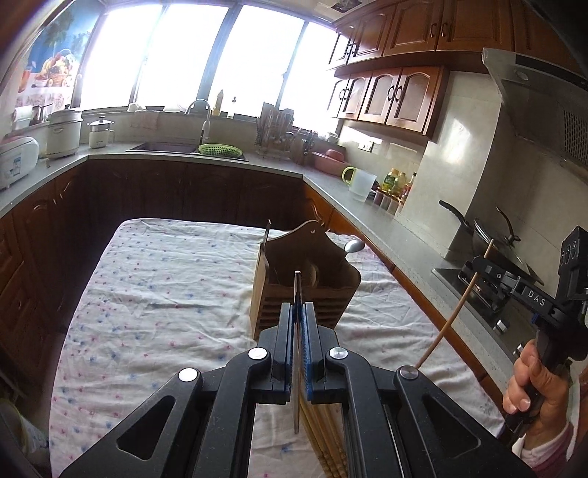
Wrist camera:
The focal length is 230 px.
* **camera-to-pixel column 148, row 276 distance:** 0.37 m
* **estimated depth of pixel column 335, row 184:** 1.40 m
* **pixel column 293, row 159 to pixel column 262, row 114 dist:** 0.46 m
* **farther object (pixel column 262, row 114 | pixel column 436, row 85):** pixel column 262, row 114
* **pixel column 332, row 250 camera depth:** 0.36 m
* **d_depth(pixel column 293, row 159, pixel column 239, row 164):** 0.50 m
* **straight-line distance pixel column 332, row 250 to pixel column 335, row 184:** 1.14 m
